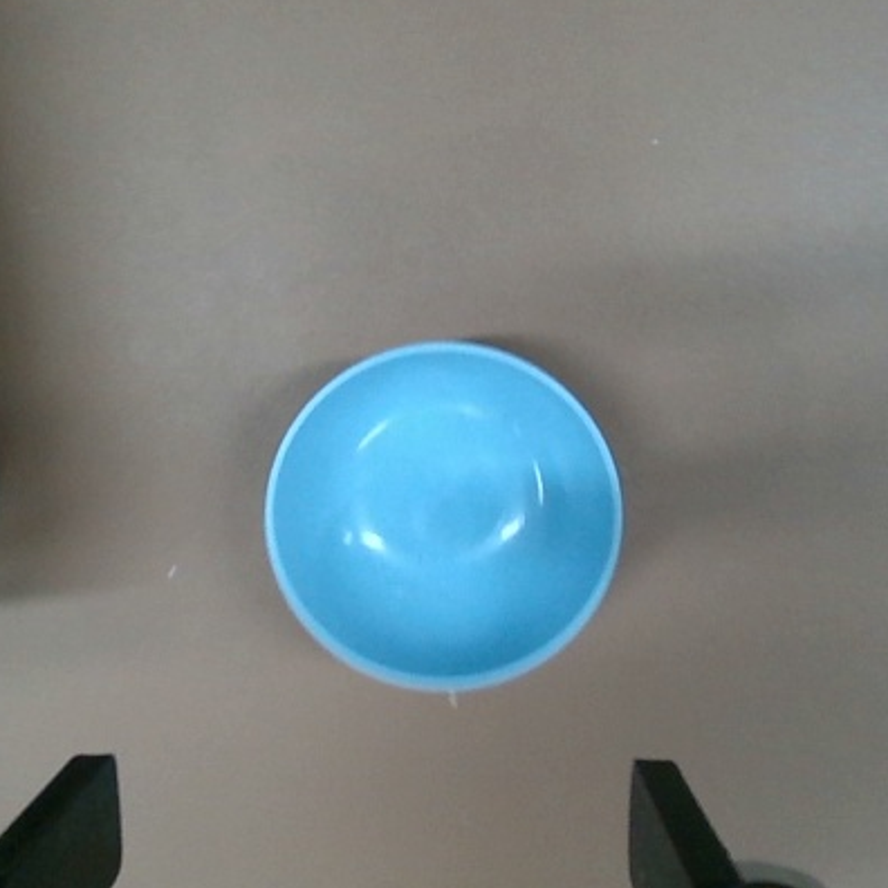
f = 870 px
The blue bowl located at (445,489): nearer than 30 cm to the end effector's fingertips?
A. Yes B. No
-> A
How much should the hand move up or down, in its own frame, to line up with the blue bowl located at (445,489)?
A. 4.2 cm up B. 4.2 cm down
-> A
